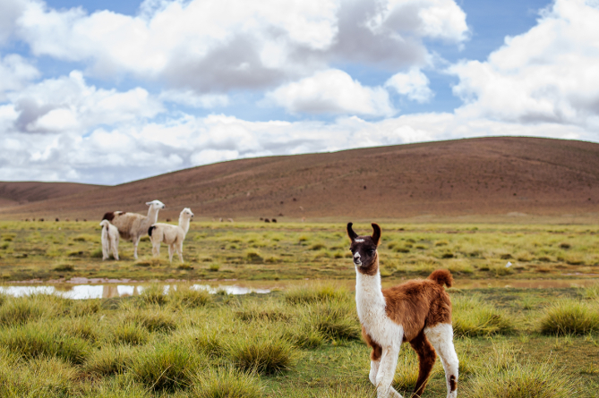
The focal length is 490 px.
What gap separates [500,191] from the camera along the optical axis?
7465 centimetres

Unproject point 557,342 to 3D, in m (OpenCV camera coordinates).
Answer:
(3.61, 2.02, 6.91)

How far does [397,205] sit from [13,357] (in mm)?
70122

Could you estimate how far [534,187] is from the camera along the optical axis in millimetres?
76400

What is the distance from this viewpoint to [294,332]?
6971 millimetres

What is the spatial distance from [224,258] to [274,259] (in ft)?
7.54

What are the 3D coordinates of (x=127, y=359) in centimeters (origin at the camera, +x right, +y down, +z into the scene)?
(-199, 187, 552)

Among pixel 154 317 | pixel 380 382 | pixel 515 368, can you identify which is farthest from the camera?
pixel 154 317

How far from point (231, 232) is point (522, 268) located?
907 inches

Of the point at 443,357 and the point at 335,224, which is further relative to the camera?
the point at 335,224

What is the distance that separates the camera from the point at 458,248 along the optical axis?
2353cm

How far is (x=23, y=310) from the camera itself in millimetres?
7800

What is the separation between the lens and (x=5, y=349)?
5421 millimetres

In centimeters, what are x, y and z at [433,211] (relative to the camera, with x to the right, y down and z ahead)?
(1864, 183, 6878)

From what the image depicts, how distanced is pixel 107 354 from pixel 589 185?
86415mm

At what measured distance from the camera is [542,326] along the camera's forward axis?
7.64 metres

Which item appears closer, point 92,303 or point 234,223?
point 92,303

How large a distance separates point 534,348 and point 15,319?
777cm

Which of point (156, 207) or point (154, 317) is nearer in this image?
point (154, 317)

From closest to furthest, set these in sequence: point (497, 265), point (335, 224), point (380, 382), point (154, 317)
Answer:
1. point (380, 382)
2. point (154, 317)
3. point (497, 265)
4. point (335, 224)

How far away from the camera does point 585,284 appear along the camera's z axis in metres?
13.5

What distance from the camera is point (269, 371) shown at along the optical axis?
18.8 feet

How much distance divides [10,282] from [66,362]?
9575mm
